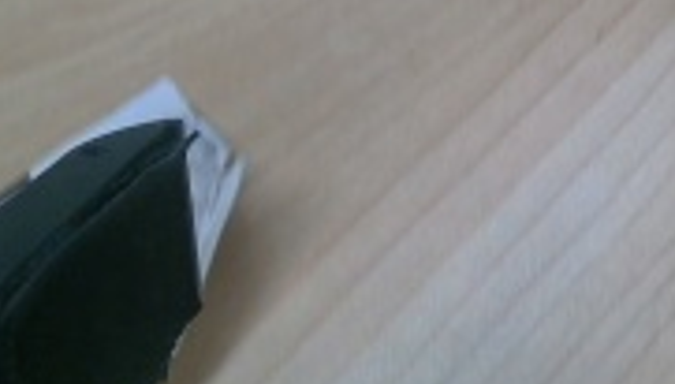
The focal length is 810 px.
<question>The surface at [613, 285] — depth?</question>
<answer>approximately 16.7 centimeters</answer>
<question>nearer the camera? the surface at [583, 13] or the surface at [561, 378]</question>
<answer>the surface at [561, 378]</answer>
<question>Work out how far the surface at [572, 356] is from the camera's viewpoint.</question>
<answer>approximately 16.2 centimeters</answer>
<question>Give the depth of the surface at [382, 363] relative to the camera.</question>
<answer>approximately 16.8 centimeters</answer>
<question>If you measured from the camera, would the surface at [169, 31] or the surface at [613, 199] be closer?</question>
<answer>the surface at [613, 199]</answer>
